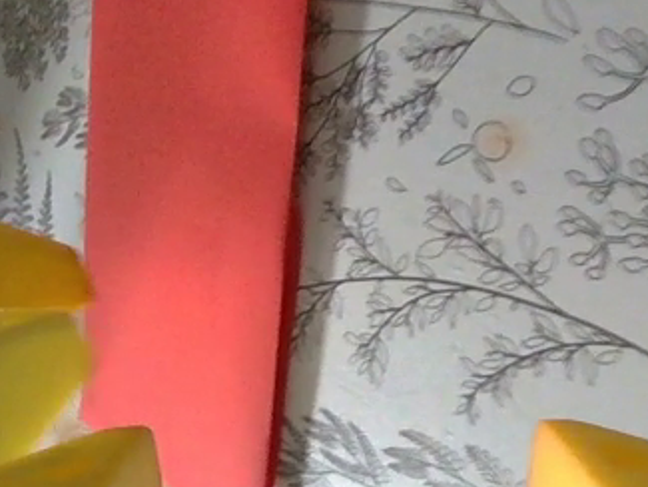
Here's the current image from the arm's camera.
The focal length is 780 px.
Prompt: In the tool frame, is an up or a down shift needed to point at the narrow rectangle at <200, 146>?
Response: The gripper should go down.

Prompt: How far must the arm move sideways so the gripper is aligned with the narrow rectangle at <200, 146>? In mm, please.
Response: 41 mm left, more or less.

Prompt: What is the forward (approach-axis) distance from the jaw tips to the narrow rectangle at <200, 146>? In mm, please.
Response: 144 mm ahead.

